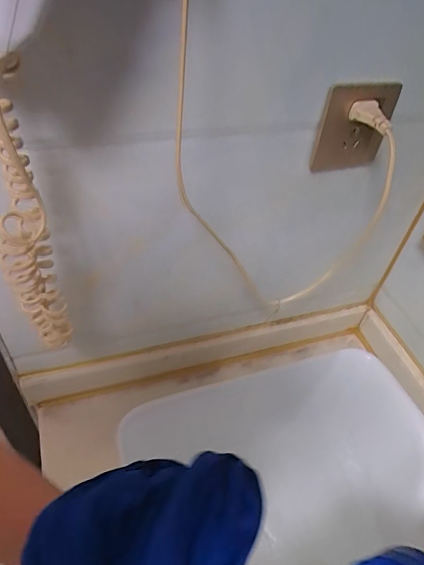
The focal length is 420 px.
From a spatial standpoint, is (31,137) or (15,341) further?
(15,341)

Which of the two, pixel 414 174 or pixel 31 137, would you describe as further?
pixel 414 174

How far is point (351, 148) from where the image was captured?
48.5 centimetres

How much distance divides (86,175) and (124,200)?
5.4cm

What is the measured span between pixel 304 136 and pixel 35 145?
0.275 metres

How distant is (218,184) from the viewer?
0.478 m

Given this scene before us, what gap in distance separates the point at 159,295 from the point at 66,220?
17.6cm

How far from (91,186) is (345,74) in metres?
0.278

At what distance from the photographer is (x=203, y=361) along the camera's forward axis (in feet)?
2.299

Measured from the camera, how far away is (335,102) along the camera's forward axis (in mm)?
431

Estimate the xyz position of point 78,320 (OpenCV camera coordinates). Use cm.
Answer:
(-17.6, 5.0, 55.2)

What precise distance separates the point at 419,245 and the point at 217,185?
34.1 centimetres

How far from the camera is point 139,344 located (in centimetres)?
62.1

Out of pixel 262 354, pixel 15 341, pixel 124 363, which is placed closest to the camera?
pixel 15 341

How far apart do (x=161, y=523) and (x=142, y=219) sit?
31.3 cm

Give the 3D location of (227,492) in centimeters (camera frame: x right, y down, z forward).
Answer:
(1.0, 14.1, 28.1)

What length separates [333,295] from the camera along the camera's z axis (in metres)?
0.718

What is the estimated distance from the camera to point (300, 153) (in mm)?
475

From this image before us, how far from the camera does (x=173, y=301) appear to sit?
23.15 inches

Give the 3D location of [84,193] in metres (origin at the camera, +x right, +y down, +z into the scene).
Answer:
(-0.127, -0.089, 0.418)

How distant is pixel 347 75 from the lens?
0.423m

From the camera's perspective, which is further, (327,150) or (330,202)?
(330,202)

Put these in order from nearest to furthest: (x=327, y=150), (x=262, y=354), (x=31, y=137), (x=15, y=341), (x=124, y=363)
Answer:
(x=31, y=137), (x=327, y=150), (x=15, y=341), (x=124, y=363), (x=262, y=354)
